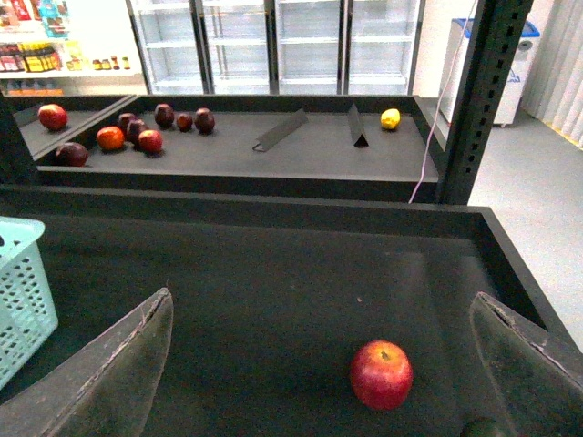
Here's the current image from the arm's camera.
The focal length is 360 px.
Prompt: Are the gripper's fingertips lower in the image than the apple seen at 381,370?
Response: No.

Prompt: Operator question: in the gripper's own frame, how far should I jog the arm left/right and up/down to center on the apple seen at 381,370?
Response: 10 cm to the right; 32 cm down.

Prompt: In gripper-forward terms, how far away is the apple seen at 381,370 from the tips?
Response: 23 cm.

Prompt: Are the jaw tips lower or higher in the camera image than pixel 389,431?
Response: Higher.

